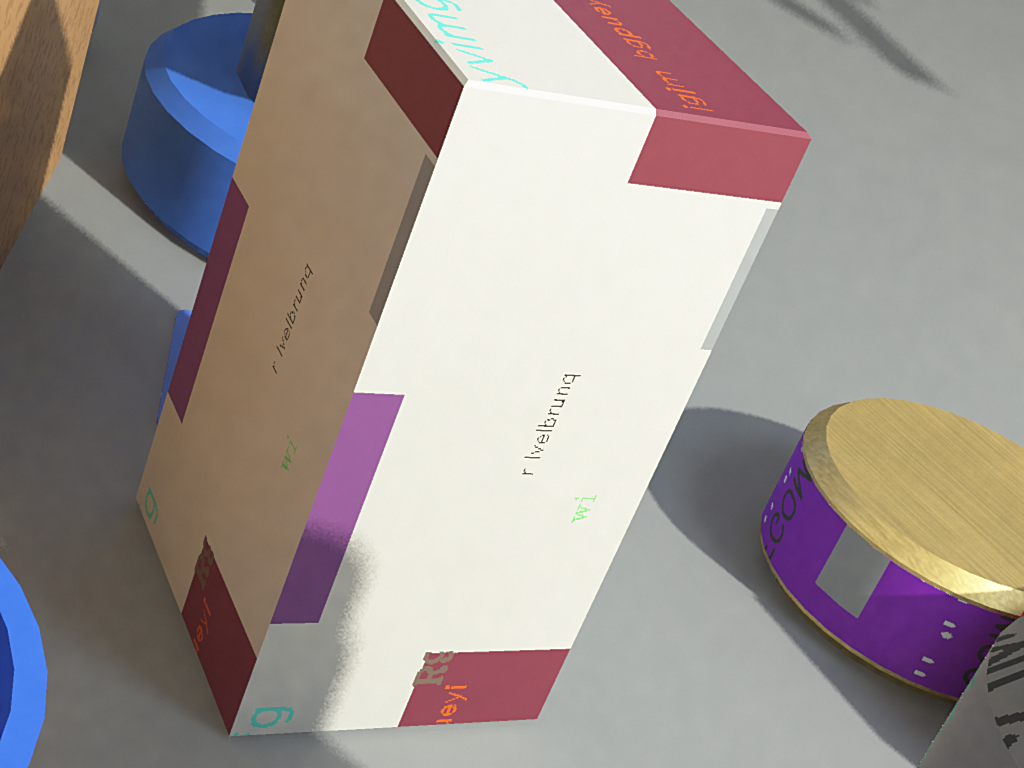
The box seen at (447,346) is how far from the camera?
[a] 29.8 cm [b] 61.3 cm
a
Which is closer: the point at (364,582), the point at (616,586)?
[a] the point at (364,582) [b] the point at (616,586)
a
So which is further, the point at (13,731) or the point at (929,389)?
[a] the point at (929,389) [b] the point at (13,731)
a
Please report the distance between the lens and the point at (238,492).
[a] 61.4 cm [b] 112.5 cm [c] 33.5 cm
c
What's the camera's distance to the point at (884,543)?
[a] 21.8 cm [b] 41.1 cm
b
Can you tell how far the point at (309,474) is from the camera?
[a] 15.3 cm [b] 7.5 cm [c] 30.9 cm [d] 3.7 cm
c
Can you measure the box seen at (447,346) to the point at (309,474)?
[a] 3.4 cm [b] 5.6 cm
a
